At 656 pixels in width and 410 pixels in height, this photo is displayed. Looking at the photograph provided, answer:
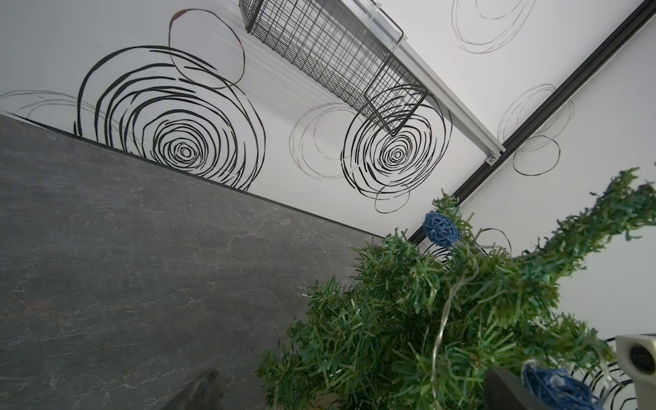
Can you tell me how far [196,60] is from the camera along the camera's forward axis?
51.8 cm

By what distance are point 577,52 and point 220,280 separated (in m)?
0.97

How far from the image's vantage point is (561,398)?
136 millimetres

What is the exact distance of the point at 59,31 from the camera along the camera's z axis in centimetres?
45.3

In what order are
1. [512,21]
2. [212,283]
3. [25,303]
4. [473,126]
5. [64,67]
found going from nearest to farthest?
[25,303]
[212,283]
[64,67]
[512,21]
[473,126]

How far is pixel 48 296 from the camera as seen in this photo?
32.3 centimetres

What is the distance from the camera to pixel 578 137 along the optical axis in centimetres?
69.6

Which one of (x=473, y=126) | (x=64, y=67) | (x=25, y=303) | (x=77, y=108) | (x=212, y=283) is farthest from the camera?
(x=473, y=126)

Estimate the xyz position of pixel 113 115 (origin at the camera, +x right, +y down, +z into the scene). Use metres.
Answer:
(-0.374, -0.145, 0.530)

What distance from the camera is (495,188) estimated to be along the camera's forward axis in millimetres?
837

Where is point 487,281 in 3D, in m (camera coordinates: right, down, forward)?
(0.109, 0.049, 0.180)

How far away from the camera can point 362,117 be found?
66.4 centimetres

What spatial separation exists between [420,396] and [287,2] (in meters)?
0.54

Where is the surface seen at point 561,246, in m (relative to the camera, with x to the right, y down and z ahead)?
(0.152, 0.025, 0.168)

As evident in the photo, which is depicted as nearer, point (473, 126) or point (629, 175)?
point (629, 175)

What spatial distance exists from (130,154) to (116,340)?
353 millimetres

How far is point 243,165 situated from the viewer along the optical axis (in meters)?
0.66

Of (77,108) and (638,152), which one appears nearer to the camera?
(77,108)

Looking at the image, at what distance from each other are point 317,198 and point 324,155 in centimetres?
12.4

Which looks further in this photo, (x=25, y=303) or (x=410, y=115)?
(x=410, y=115)

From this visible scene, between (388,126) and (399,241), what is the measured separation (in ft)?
1.64

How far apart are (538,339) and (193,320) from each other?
0.39 m

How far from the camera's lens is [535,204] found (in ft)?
2.40
